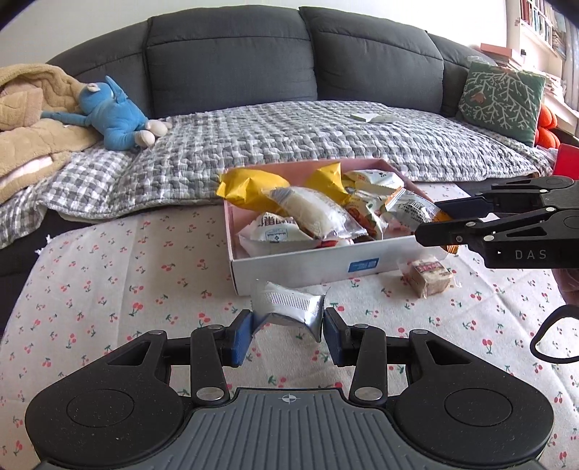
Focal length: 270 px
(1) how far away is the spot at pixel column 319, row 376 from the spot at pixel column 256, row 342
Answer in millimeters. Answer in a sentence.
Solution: The distance from the spot at pixel column 256, row 342 to the spot at pixel column 319, row 376 is 62 millimetres.
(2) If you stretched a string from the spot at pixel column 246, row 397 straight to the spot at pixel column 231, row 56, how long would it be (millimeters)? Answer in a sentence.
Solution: The actual distance between the spot at pixel column 246, row 397 and the spot at pixel column 231, row 56 is close to 923 millimetres.
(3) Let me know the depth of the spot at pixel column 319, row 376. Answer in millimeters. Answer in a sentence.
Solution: The spot at pixel column 319, row 376 is at a depth of 189 millimetres.
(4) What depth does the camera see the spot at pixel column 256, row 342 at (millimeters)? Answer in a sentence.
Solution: The photo places the spot at pixel column 256, row 342 at a depth of 220 millimetres.
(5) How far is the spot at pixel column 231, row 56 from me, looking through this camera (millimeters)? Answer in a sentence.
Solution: The camera depth at the spot at pixel column 231, row 56 is 686 millimetres.
